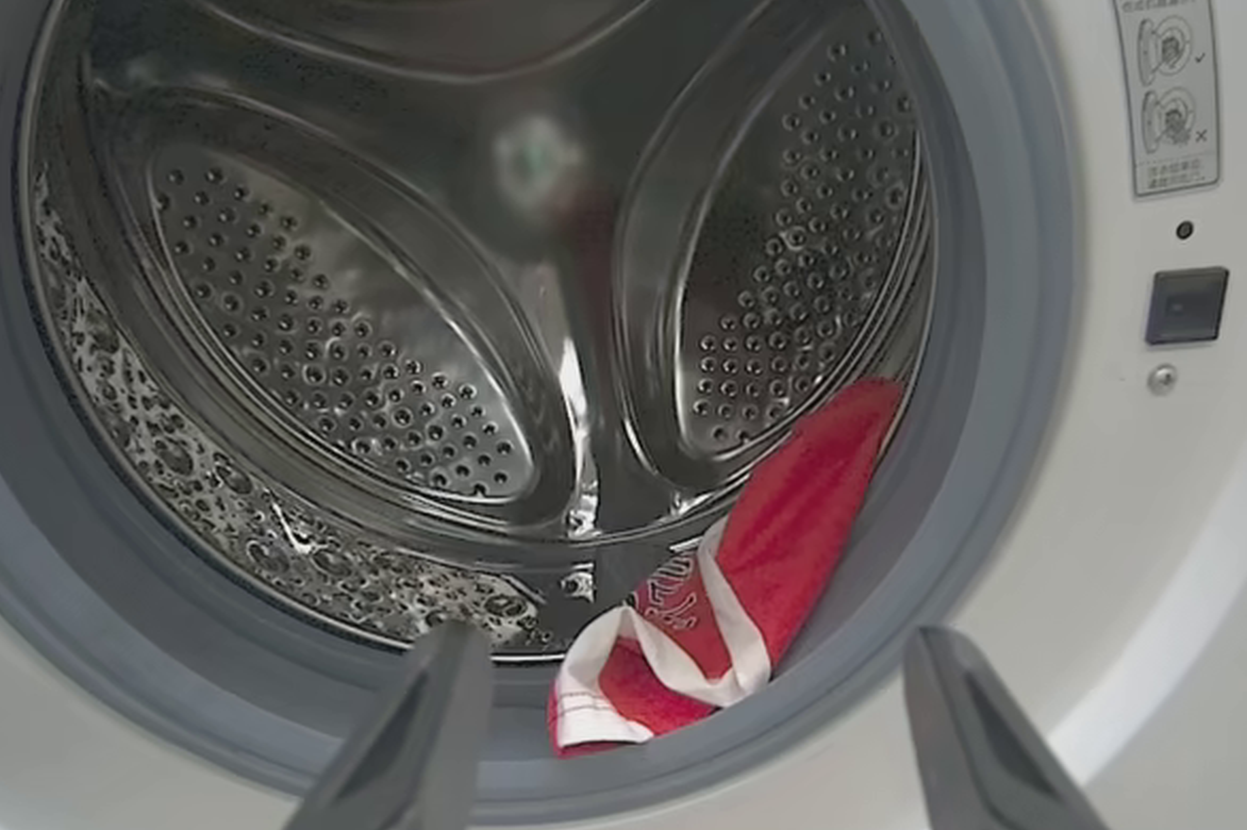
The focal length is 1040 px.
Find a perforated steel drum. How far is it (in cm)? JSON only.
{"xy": [484, 213], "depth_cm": 60.5}
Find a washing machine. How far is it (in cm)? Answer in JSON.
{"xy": [162, 188], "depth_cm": 58.7}
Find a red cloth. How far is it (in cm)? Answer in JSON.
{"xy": [682, 650], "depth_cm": 31.5}
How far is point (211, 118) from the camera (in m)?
0.57
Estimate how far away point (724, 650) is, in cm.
31.3
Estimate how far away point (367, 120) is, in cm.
57.8
